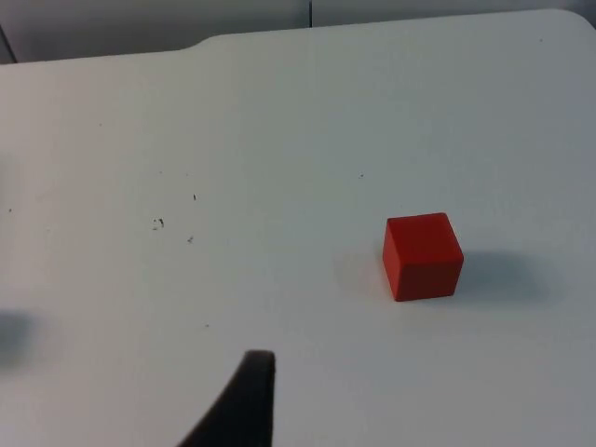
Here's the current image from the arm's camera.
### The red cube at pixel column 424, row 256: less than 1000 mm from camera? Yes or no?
Yes.

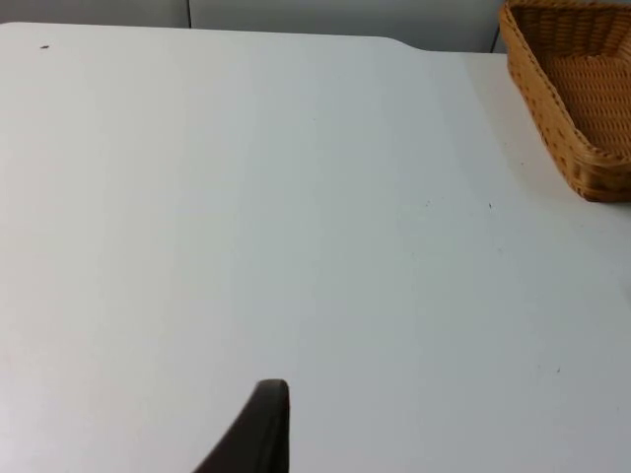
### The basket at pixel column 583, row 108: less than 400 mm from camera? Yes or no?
No.

